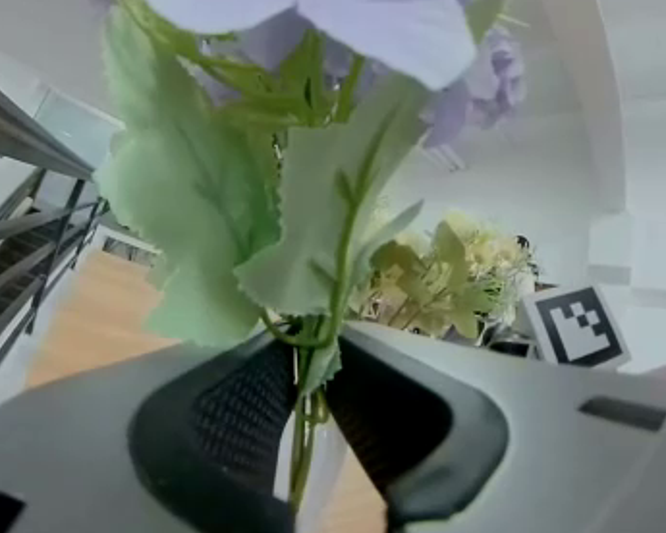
Looking at this photo, is the point at x=558, y=201 or the point at x=313, y=379 farther from where the picture was taken?
the point at x=558, y=201

In this picture, how far from the camera is the point at x=466, y=309 (m)?
0.25m

hey which is further back, the point at x=41, y=153 or the point at x=566, y=238
the point at x=566, y=238

What's the range from the camera to the point at x=562, y=244 (m)?
2.49m

Range to the point at x=51, y=10 (m)?
1.80m

